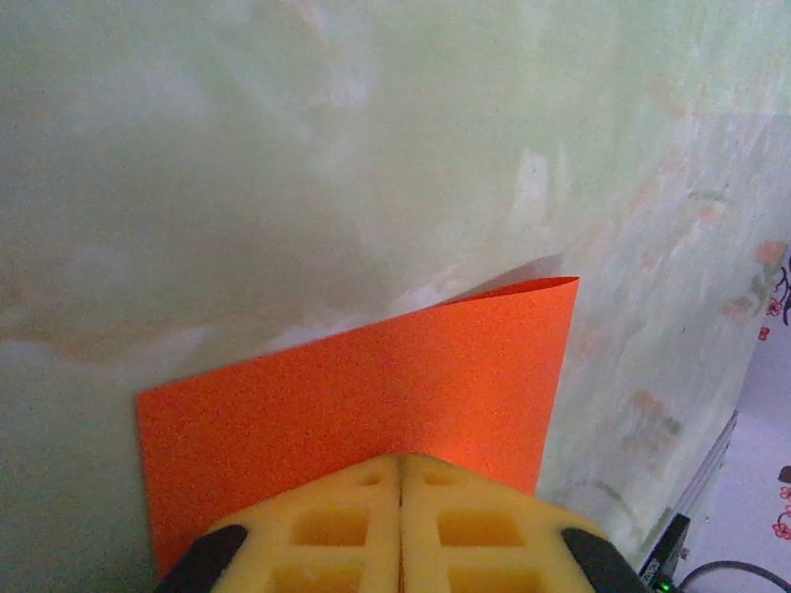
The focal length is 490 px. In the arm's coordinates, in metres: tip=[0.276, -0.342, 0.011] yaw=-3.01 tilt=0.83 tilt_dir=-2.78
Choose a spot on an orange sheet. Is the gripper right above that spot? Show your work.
Orange sheet: at (451, 382)
Spot straight below the gripper: (401, 447)
Gap right in the picture ≈ 0.010 m
Gap up in the picture ≈ 0.012 m
Picture right, in the arm's axes = (cos(yaw), sin(yaw)) = (cos(-3.01), sin(-3.01)) = (-0.991, -0.131)
Picture up, in the arm's axes = (-sin(yaw), cos(yaw)) = (0.131, -0.991)
Move = gap right × picture right + gap up × picture up = 0.010 × (-0.991, -0.131) + 0.012 × (0.131, -0.991) = (-0.008, -0.013) m
Target = tip + move = (0.276, -0.342) + (-0.008, -0.013) = (0.268, -0.355) m
Length of the move = √((-0.008)² + (-0.013)²) = 0.015 m
Lined up (within 0.02 m)? 0.015 < 0.02, so yes
